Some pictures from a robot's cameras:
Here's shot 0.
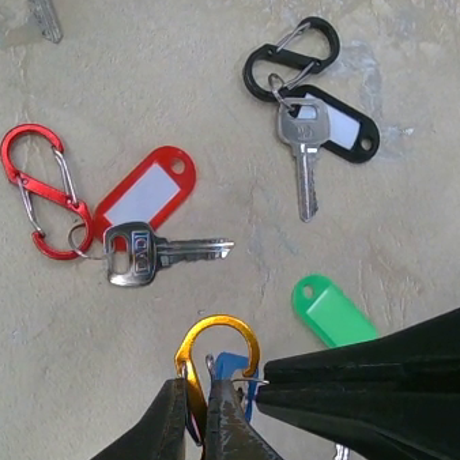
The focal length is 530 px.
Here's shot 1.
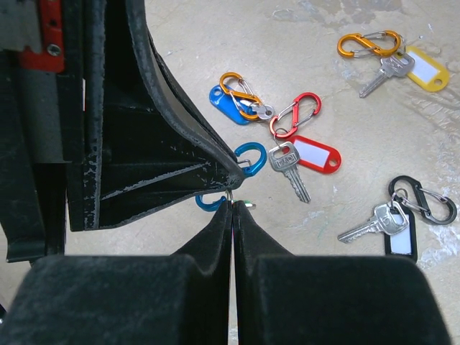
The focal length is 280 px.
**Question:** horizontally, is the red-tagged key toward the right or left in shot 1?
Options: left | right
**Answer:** right

